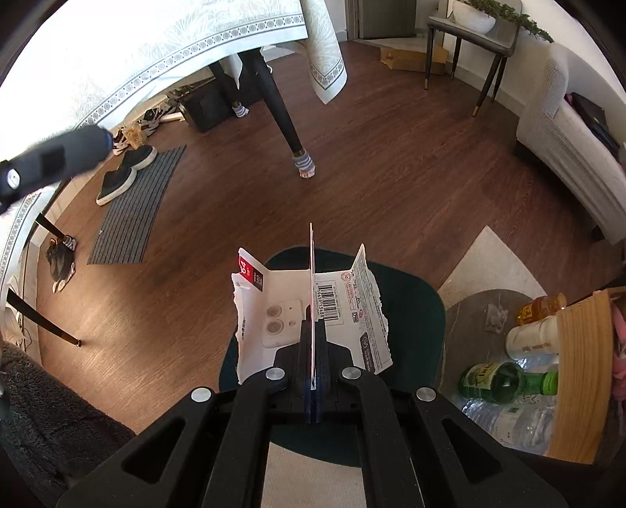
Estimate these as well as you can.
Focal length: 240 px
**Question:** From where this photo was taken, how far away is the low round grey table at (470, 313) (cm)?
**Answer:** 36.4 cm

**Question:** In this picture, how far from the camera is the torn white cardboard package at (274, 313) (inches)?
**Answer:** 5.2 in

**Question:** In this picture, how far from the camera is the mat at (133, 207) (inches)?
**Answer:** 29.6 in

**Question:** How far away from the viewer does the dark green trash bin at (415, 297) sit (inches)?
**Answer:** 9.7 in

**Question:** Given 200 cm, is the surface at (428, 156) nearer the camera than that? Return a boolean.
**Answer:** true

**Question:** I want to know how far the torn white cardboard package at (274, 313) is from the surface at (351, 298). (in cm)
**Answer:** 4.5 cm

